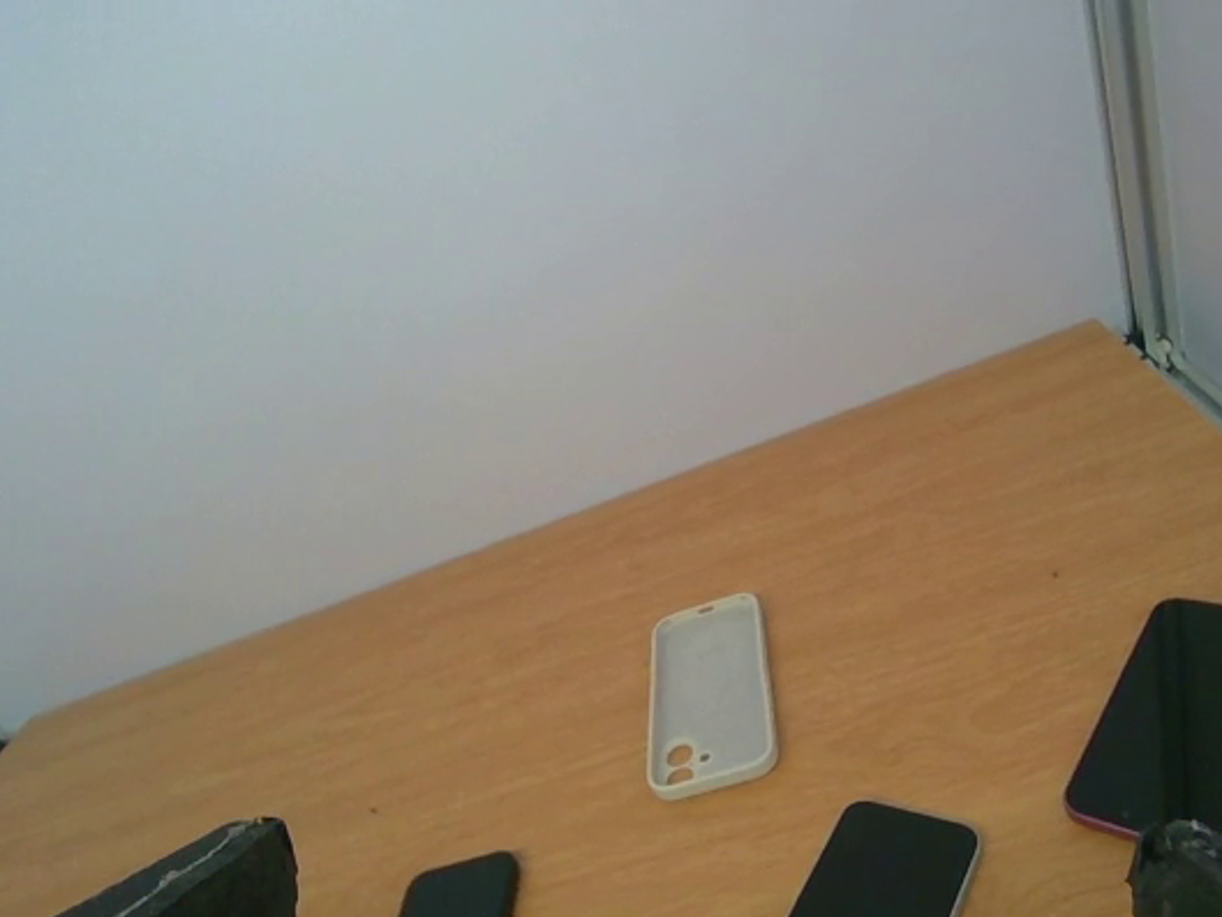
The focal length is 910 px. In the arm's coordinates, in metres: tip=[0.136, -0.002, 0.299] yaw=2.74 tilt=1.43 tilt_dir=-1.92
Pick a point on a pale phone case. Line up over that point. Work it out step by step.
Pale phone case: pixel (714, 740)
Where the gripper would land: below the picture
Offset right in the picture ~ -0.108 m
Offset up in the picture ~ 0.308 m
Picture right, in the arm's axes = (cos(yaw), sin(yaw)) = (cos(2.74), sin(2.74)) = (-0.920, 0.391)
Picture up, in the arm's axes = (-sin(yaw), cos(yaw)) = (-0.391, -0.920)
Move = offset right * picture right + offset up * picture up = -0.108 * (-0.920, 0.391) + 0.308 * (-0.391, -0.920) = (-0.021, -0.326) m
Goal = tip + move = (0.136, -0.002) + (-0.021, -0.326) = (0.115, -0.328) m
Distance to move = sqrt((-0.021)**2 + (-0.326)**2) = 0.327 m
Lined up to begin with (within 0.02 m)? 0.327 >= 0.02, so no
